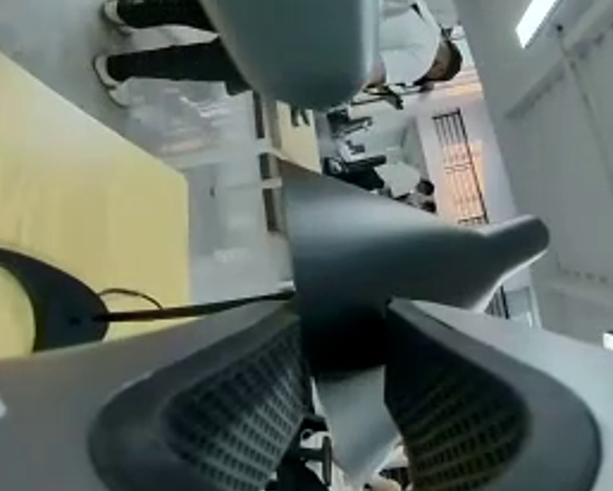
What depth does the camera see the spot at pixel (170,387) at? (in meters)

0.075

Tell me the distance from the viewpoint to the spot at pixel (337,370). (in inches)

4.7

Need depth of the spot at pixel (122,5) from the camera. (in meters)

2.204

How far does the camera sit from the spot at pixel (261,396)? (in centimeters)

10.0

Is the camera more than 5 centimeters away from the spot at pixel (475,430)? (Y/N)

Y.

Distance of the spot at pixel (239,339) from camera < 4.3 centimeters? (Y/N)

N.

